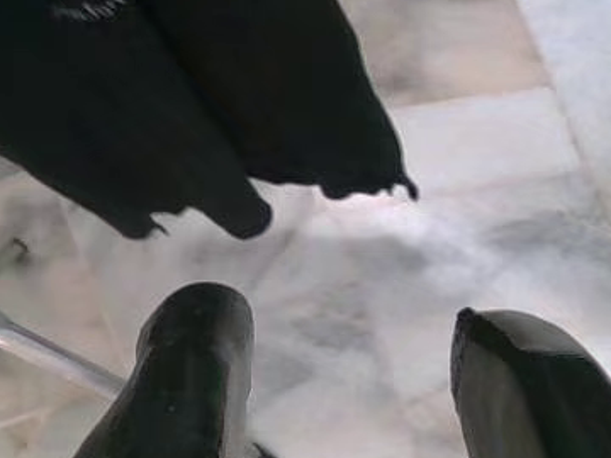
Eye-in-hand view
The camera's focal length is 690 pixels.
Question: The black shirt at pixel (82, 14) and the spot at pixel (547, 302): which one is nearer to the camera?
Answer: the black shirt at pixel (82, 14)

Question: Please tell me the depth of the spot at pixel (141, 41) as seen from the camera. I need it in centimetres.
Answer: 41.3 centimetres

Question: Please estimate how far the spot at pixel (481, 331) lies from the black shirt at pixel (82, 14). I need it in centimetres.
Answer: 35.7 centimetres

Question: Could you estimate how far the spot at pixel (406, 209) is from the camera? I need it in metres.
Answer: 0.817 metres

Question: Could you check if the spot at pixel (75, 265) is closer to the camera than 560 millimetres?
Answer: no

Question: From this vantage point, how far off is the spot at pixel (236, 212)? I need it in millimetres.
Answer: 651 millimetres

